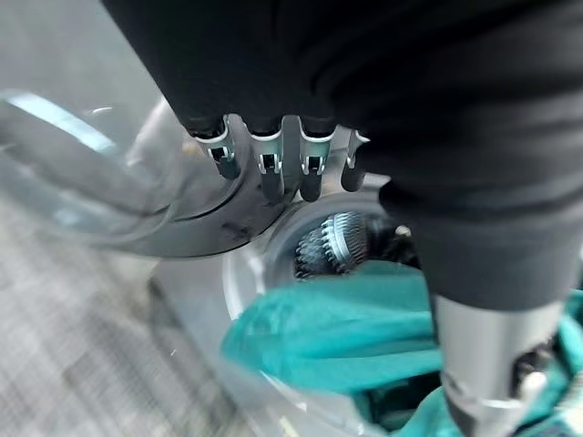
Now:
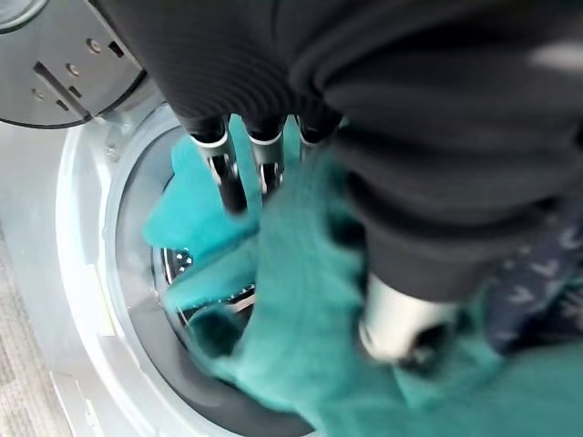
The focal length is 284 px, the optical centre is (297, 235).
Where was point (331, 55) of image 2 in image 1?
on the gripper
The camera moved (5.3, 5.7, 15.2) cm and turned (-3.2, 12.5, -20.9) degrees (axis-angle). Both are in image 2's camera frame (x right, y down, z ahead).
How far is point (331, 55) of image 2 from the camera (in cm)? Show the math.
In image 1: it moves with the camera, so can't triangulate
Depth ≈ 5.2 cm
